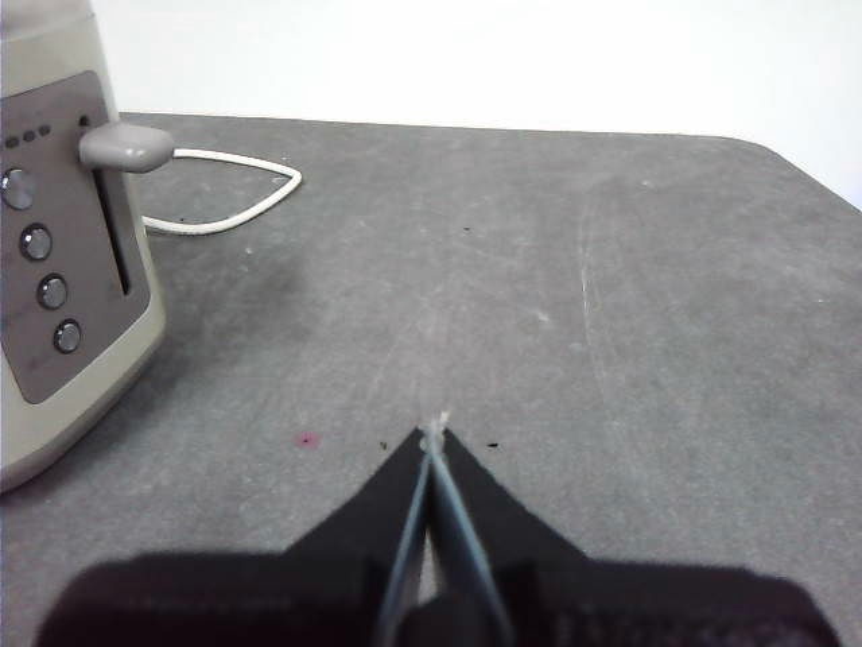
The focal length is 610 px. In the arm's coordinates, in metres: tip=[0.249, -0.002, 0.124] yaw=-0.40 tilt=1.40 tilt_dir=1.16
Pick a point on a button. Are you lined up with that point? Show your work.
Button: pixel (19, 185)
Spot straight below the gripper: below the image
Offset right in the image ≈ -0.146 m
Offset up in the image ≈ 0.103 m
Image right, in the arm's axes = (cos(yaw), sin(yaw)) = (cos(-0.40), sin(-0.40)) = (0.921, -0.389)
Image up, in the arm's axes = (-sin(yaw), cos(yaw)) = (0.389, 0.921)
Move = offset right × image right + offset up × image up = -0.146 × (0.921, -0.389) + 0.103 × (0.389, 0.921) = (-0.094, 0.152) m
Goal = tip + move = (0.249, -0.002) + (-0.094, 0.152) = (0.155, 0.150) m
Length of the move = √((-0.094)² + 0.152²) = 0.179 m
Lined up (within 0.02 m)? 0.179 ≥ 0.02, so no
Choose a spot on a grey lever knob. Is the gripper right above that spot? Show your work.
Grey lever knob: pixel (117, 147)
Spot straight below the gripper: below the image
Offset right in the image ≈ -0.123 m
Offset up in the image ≈ 0.132 m
Image right, in the arm's axes = (cos(yaw), sin(yaw)) = (cos(-0.40), sin(-0.40)) = (0.921, -0.389)
Image up, in the arm's axes = (-sin(yaw), cos(yaw)) = (0.389, 0.921)
Move = offset right × image right + offset up × image up = -0.123 × (0.921, -0.389) + 0.132 × (0.389, 0.921) = (-0.062, 0.169) m
Goal = tip + move = (0.249, -0.002) + (-0.062, 0.169) = (0.187, 0.167) m
Length of the move = √((-0.062)² + 0.169²) = 0.180 m
Lined up (within 0.02 m)? 0.180 ≥ 0.02, so no
